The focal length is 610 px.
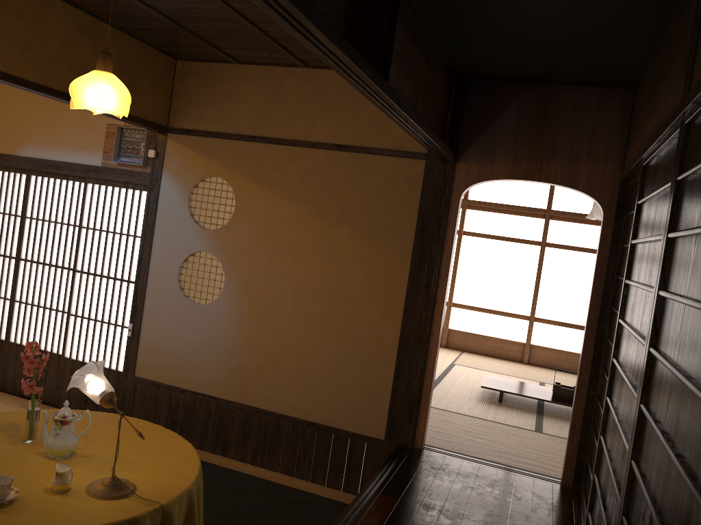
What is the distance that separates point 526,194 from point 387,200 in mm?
8534

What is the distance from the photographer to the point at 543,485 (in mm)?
3894

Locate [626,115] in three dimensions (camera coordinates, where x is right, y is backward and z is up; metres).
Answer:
(1.75, -3.84, 0.82)

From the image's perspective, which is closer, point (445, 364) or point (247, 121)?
point (247, 121)

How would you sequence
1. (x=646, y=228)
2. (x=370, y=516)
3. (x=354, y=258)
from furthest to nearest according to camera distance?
(x=354, y=258)
(x=370, y=516)
(x=646, y=228)

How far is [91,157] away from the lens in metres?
5.15

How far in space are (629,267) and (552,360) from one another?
537 centimetres

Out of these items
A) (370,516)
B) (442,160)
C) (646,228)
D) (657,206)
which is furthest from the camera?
(442,160)

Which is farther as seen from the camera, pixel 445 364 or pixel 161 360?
pixel 445 364

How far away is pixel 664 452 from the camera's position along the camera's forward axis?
1.66 m

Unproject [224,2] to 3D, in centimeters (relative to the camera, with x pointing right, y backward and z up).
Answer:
(-70, -337, 135)

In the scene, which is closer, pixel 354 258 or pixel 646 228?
pixel 646 228

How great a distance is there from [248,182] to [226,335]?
3.94ft

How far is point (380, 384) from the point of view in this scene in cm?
432

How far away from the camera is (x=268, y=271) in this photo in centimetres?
461

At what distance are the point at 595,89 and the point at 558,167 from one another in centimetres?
54

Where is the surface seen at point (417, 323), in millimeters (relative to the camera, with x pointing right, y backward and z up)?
(470, -4232, -550)

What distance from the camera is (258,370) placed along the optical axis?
4.62 meters

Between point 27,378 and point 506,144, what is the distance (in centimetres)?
453

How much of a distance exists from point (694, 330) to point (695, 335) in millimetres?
24

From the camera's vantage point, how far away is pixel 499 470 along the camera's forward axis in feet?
13.2

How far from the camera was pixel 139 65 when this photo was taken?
4494 millimetres

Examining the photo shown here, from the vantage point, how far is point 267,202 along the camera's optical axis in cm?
462
